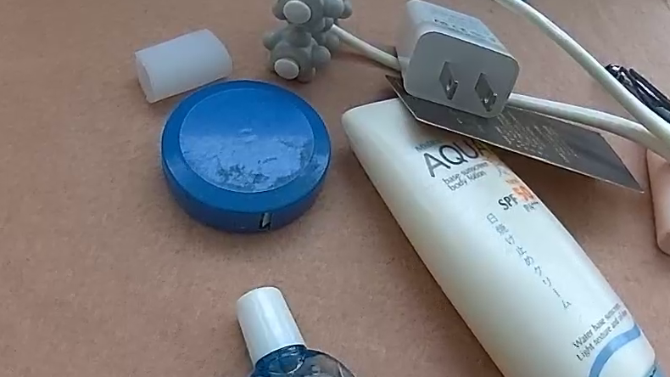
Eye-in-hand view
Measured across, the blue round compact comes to five centimetres.
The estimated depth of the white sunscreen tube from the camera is thirteen centimetres.
